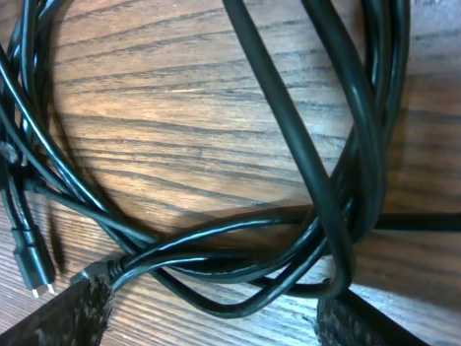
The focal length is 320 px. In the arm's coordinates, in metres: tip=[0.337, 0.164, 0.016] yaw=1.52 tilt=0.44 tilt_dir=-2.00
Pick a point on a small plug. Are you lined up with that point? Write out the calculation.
Small plug: pixel (32, 256)
Spot straight below the gripper: (236, 265)
Gap right in the picture ≈ -0.106 m
Gap up in the picture ≈ -0.021 m (measured parallel to the ground, though from here the point appears above the landing spot)
Picture right, in the arm's axes = (cos(yaw), sin(yaw)) = (cos(1.52), sin(1.52)) = (0.051, 0.999)
Picture up, in the arm's axes = (-sin(yaw), cos(yaw)) = (-0.999, 0.051)
Move = gap right × picture right + gap up × picture up = -0.106 × (0.051, 0.999) + (-0.021) × (-0.999, 0.051) = (0.016, -0.107) m
Target = tip + move = (0.337, 0.164) + (0.016, -0.107) = (0.353, 0.057) m
Distance to move = √(0.016² + (-0.107)²) = 0.108 m
Lined up (within 0.02 m)? 0.108 ≥ 0.02, so no
